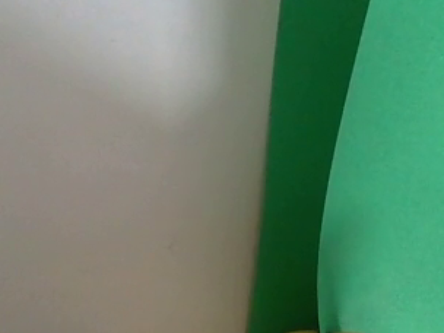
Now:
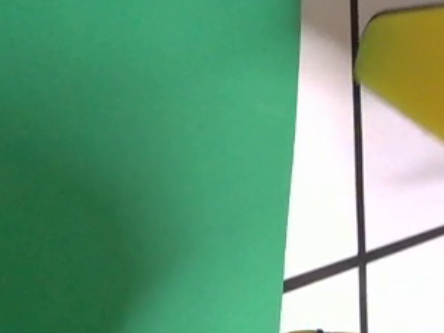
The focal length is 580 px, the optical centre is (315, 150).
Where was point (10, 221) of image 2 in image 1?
out of view
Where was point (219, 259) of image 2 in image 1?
out of view
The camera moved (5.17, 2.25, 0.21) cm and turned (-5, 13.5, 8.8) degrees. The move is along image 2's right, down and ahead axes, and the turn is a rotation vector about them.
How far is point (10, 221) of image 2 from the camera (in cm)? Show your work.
Same point in image 1: out of view, so can't triangulate
Depth ≈ 10.8 cm
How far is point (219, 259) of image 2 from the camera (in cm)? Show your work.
Same point in image 1: out of view, so can't triangulate
Depth ≈ 14.4 cm
